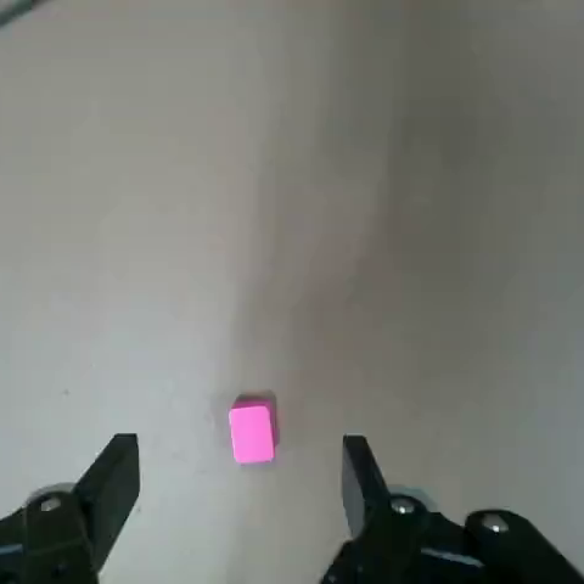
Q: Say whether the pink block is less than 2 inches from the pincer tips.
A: no
